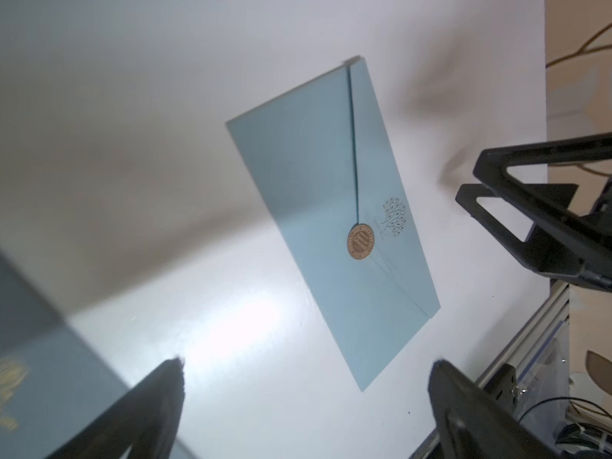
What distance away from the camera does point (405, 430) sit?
0.254m

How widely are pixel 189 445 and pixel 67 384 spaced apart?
0.244 ft

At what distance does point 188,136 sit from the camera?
135 millimetres

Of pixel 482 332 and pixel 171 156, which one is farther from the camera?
pixel 482 332

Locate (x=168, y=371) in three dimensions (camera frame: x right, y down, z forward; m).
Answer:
(-0.046, 0.045, 0.086)

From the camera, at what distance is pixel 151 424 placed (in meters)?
0.078

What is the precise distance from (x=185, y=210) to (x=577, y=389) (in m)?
0.749

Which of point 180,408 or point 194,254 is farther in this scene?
point 194,254

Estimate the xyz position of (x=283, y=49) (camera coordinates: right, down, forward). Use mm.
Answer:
(-13, -101, 154)

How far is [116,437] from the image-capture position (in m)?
0.064

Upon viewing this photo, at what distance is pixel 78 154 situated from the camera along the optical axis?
0.376ft

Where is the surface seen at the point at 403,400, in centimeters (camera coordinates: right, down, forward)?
(9.4, 15.4, 24.7)

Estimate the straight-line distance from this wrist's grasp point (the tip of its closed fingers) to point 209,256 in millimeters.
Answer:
84

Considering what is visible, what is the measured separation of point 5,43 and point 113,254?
8.7 cm

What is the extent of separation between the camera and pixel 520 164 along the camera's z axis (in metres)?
0.152

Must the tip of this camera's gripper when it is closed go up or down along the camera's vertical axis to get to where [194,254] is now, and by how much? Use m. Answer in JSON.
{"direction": "up", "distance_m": 0.037}

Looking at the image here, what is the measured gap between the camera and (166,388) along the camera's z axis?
3.35 inches

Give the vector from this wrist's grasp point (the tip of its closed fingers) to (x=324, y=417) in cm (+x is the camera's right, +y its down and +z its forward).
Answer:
(1.4, 8.8, 10.6)

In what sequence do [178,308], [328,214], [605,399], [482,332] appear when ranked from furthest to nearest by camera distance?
[605,399] → [482,332] → [328,214] → [178,308]

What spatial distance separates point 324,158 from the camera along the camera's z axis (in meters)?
0.175

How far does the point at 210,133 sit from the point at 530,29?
1.235 ft

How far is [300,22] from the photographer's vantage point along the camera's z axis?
0.157 m

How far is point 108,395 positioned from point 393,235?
207 millimetres

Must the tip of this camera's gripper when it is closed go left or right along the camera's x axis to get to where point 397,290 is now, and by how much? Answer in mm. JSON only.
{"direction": "right", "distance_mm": 80}

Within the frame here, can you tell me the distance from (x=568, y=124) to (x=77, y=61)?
0.557 metres

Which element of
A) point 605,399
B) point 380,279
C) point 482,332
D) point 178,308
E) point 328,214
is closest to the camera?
point 178,308

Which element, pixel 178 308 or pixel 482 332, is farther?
pixel 482 332
